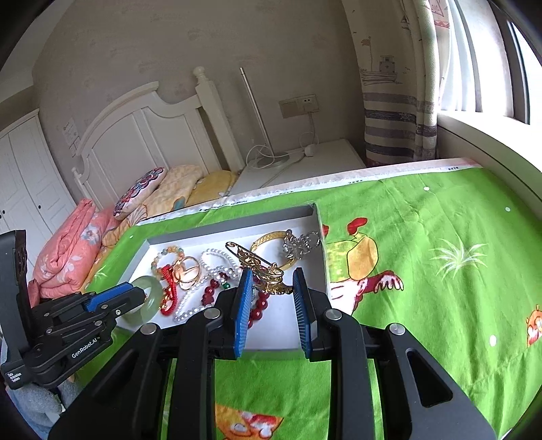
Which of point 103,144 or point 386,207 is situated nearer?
point 386,207

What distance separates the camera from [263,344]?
0.522ft

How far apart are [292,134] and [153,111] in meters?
0.758

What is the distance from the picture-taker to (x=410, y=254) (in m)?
0.178

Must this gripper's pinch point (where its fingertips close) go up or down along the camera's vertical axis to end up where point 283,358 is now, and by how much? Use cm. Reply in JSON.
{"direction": "down", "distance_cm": 6.7}

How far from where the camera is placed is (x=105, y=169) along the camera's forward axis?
1.130m

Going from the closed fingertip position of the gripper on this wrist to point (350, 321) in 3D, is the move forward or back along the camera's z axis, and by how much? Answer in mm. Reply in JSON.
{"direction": "back", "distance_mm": 59}

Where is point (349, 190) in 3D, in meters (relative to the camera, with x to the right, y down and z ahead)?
(0.116, -0.051, 0.301)

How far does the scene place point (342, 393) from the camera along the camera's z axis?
40mm

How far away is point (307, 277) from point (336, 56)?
0.957 meters

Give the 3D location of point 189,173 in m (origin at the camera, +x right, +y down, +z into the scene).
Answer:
(-0.423, -0.257, 0.989)

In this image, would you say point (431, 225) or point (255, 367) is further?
point (431, 225)

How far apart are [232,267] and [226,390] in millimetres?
131

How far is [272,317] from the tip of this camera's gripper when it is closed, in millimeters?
70

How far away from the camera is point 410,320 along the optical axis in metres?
0.130

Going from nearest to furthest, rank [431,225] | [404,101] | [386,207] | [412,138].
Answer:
[431,225] < [386,207] < [404,101] < [412,138]

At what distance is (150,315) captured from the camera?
0.681 ft

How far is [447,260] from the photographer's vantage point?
0.503ft

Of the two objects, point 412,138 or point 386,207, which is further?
point 412,138

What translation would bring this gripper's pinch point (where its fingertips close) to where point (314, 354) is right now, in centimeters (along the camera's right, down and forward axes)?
(1.4, 1.0, -6.7)

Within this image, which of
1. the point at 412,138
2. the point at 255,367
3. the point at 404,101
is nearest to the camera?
the point at 255,367

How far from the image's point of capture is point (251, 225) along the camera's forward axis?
27.6 centimetres

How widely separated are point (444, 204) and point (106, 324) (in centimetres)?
38.7

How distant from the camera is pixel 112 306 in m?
0.137

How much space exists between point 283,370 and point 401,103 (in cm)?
72.3

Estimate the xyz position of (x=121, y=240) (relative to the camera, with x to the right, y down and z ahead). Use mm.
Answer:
(-378, 41, 422)

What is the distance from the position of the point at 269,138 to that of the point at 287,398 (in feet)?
3.134
